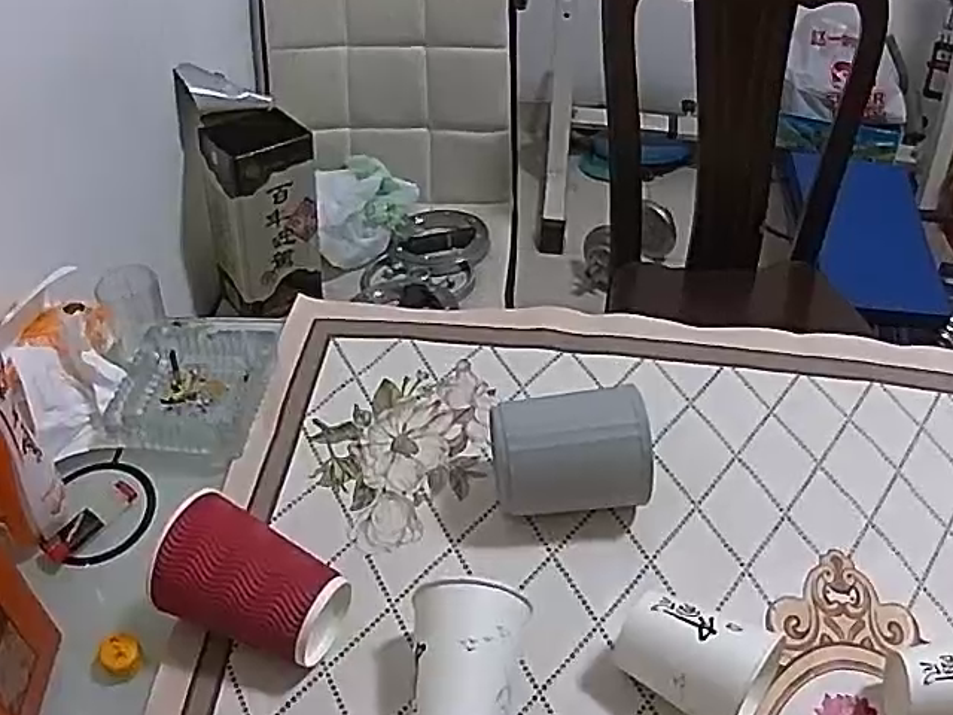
Query: Which direction, right or left as seen in the image, should the red ribbed cup at pixel column 244, row 578 be nudged to get it closer to the plain white cup at pixel column 466, row 682?
A: left
B: right
Result: B
Query: If this photo were rotated 180 degrees, which would then sit nearer the bottom edge, the grey cup at pixel column 568, row 453 or the red ribbed cup at pixel column 244, row 578?
A: the red ribbed cup
B: the grey cup
Result: B
Query: Would a small pan to the left move the red ribbed cup at pixel column 244, row 578 closer to the edge of the picture?
A: yes
B: no
Result: B
